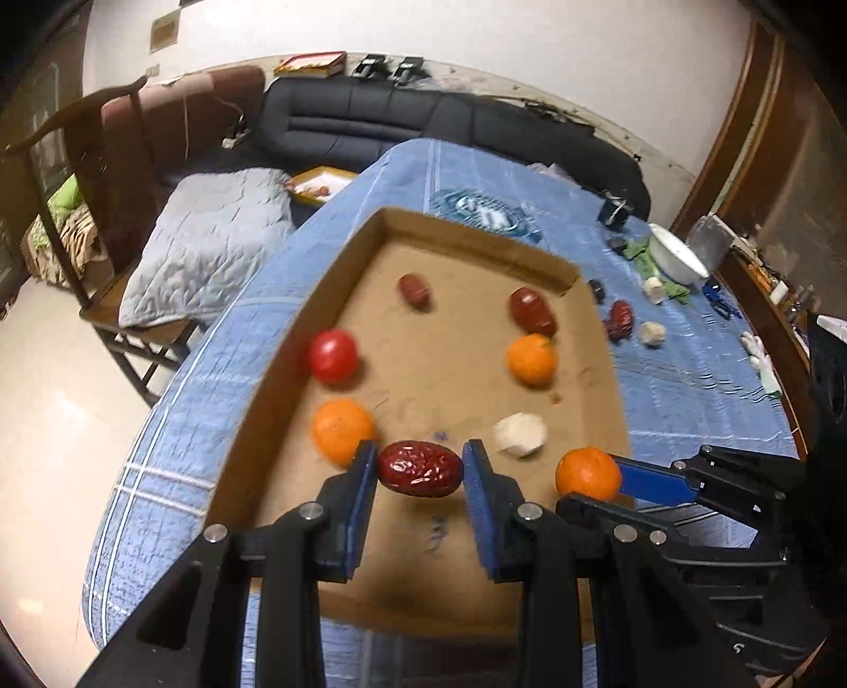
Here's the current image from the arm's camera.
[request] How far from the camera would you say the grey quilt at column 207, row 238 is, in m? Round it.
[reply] About 0.51 m
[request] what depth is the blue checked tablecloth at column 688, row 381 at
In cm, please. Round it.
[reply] About 28 cm
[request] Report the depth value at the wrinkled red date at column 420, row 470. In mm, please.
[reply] About 106 mm
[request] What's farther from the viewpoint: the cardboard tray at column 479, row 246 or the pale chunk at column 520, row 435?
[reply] The cardboard tray
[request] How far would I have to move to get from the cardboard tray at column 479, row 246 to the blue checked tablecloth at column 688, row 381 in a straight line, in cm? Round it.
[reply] About 29 cm
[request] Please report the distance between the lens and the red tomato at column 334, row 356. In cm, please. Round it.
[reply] About 17 cm
